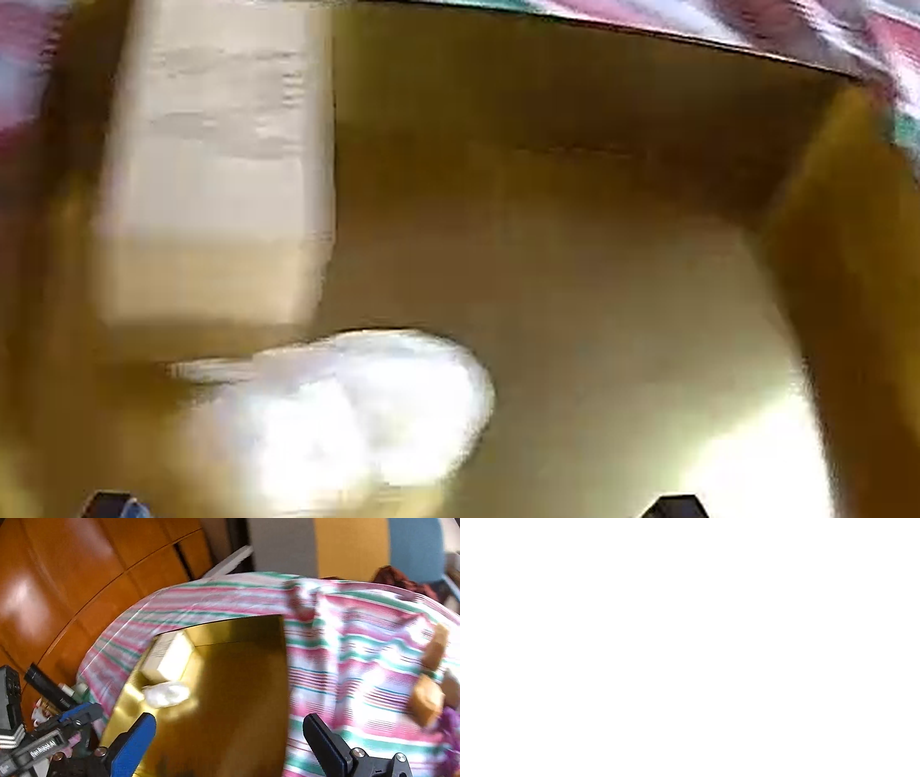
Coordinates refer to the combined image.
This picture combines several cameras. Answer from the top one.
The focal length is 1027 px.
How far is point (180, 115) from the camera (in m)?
0.251
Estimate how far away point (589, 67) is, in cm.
32.9
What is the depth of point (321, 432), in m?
0.220
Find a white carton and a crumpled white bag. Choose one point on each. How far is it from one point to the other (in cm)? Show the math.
White carton: at (218, 162), depth ≈ 24.2 cm
Crumpled white bag: at (335, 428), depth ≈ 22.2 cm
Difference in the image plane ≈ 6.6 cm
Depth difference = 24.2 - 22.2 = 2.0 cm
Distance = sqrt(difference in the image plane^2 + depth difference^2) = sqrt(6.6^2 + 2.0^2) = 6.9 cm
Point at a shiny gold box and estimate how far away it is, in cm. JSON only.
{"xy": [900, 245], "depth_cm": 30.8}
